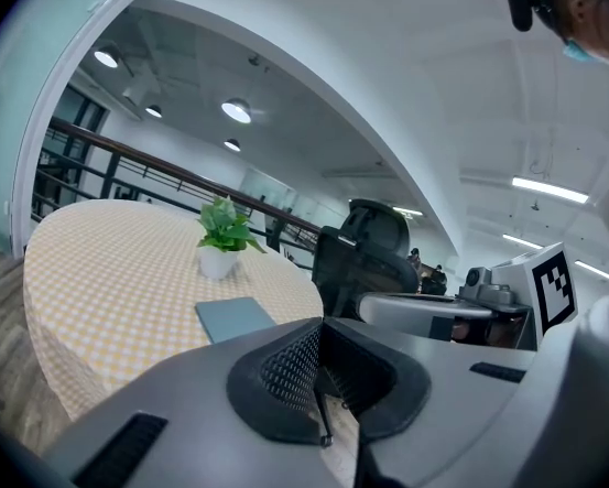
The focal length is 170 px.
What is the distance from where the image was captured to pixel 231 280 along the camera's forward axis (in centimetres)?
47.9

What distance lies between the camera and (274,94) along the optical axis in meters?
2.555

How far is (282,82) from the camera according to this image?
219.6 centimetres

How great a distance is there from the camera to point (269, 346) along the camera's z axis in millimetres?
69

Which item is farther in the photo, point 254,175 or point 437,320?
point 254,175

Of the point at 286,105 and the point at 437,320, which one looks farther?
the point at 286,105

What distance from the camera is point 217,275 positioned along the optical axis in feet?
1.442

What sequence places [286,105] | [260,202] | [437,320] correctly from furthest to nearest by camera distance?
[286,105]
[260,202]
[437,320]

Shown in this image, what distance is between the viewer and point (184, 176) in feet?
3.174

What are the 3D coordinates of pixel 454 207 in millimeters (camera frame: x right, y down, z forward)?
(3461, -817, 2928)

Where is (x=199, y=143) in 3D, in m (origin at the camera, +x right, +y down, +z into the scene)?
(-3.318, -3.038, 4.277)

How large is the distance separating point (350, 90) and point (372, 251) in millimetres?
1619

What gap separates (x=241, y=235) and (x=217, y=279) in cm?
16.1

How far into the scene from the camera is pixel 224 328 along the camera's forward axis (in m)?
0.286

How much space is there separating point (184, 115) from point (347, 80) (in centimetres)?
458.6

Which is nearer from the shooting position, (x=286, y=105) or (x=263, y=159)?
(x=286, y=105)

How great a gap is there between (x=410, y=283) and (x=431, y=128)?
2903 mm

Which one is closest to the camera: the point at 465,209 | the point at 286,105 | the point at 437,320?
the point at 437,320

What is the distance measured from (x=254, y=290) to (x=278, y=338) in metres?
0.442

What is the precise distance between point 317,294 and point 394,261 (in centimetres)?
33.3

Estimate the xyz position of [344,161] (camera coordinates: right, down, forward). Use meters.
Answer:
(1.040, -2.231, 4.078)

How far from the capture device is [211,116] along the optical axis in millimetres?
3602

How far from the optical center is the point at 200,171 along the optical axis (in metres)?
4.555
